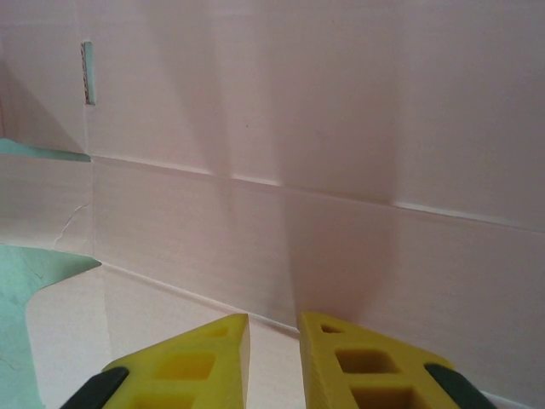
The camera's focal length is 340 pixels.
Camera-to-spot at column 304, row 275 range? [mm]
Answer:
95 mm.
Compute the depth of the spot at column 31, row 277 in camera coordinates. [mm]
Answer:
Roughly 160 mm.
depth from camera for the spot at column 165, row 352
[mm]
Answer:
I'd say 70 mm.
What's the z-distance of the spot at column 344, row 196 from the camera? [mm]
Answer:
86 mm.
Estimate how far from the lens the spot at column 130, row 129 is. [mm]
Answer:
It's 111 mm away.
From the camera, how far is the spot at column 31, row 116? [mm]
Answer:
Roughly 132 mm from the viewpoint.
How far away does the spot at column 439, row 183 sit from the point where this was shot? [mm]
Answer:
It's roughly 76 mm from the lens.
